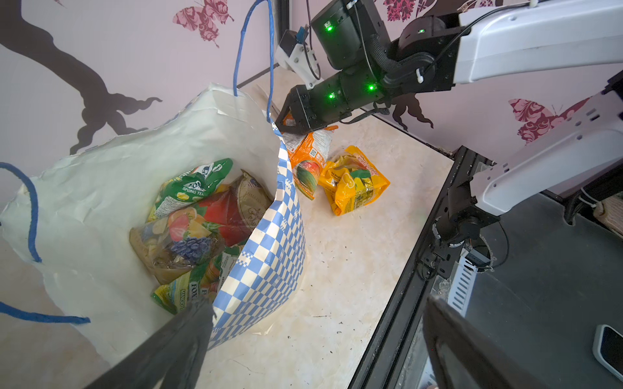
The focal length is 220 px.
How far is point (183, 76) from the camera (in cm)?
64.3
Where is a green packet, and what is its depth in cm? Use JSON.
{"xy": [193, 185], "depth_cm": 36.1}
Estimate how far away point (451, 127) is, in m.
0.69
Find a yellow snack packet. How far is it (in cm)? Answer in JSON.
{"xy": [351, 180], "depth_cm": 47.0}
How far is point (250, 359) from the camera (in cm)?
36.5
